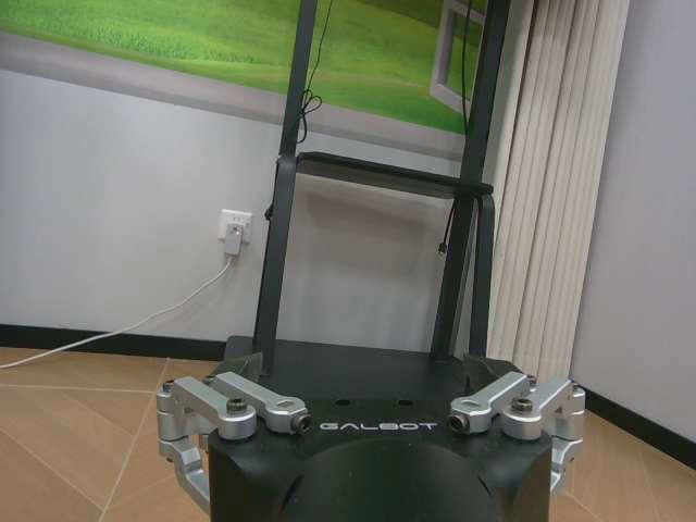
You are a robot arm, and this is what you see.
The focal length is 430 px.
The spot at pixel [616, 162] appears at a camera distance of 1.3 m.
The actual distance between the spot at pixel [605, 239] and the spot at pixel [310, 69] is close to 1.0 m.
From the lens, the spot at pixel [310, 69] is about 1.2 m away.
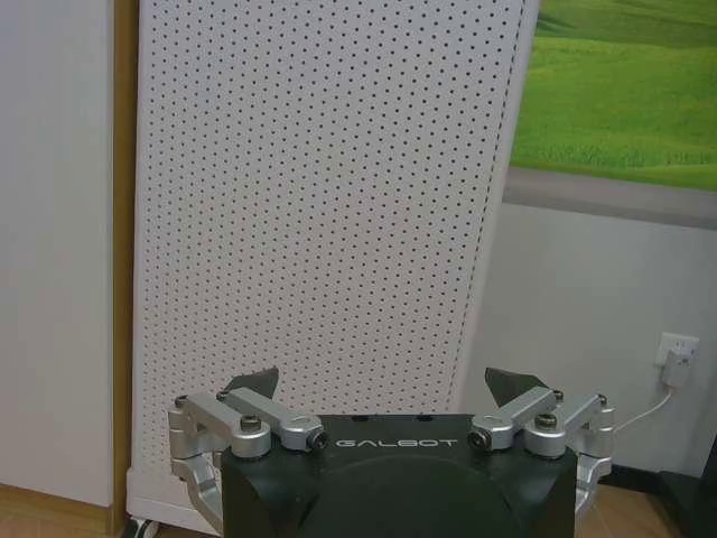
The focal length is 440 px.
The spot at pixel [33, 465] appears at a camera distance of 0.8 m.
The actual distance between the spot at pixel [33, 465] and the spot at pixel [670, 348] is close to 1.4 m.
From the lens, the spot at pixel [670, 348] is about 1.1 m away.
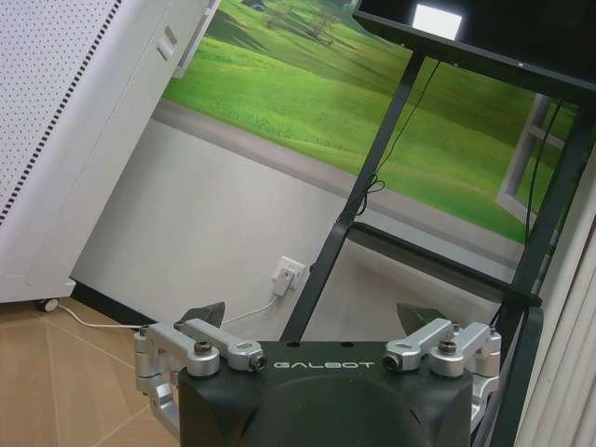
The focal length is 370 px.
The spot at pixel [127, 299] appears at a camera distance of 1.2 m.
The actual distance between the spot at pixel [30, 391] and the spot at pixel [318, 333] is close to 0.7 m.
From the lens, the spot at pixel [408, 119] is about 1.2 m away.
